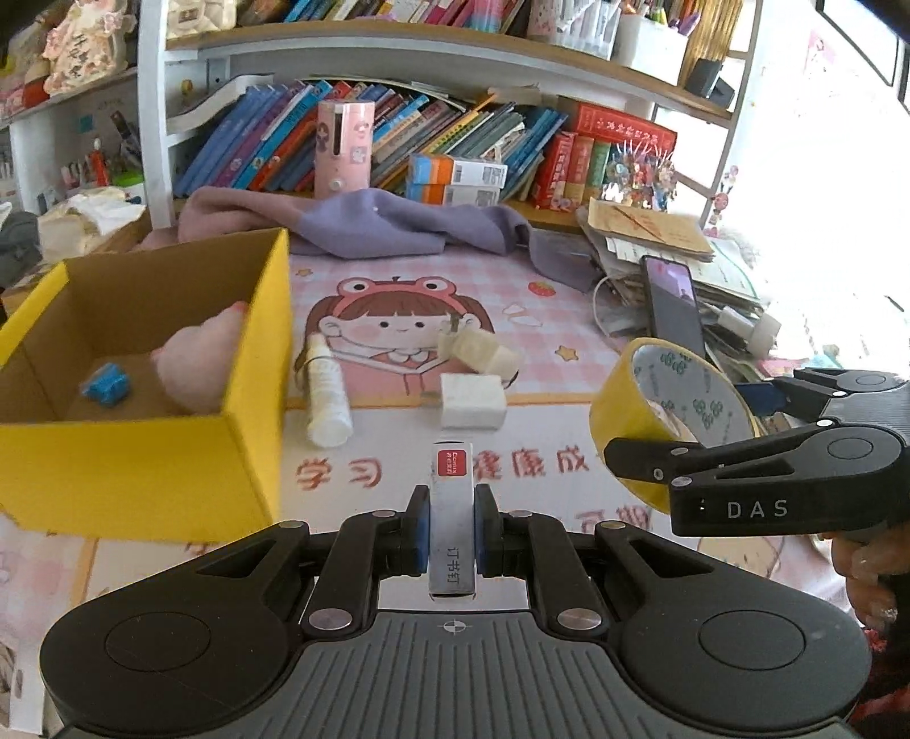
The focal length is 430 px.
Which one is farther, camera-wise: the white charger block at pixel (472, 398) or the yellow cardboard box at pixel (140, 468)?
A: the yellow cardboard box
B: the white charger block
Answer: B
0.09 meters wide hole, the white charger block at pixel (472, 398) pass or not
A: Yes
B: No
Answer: A
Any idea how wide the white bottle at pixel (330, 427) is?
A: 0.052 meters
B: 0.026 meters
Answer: B
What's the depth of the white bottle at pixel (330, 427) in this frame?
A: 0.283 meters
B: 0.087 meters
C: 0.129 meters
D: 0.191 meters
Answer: A
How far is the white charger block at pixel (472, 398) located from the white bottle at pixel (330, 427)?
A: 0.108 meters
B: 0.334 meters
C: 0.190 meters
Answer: A
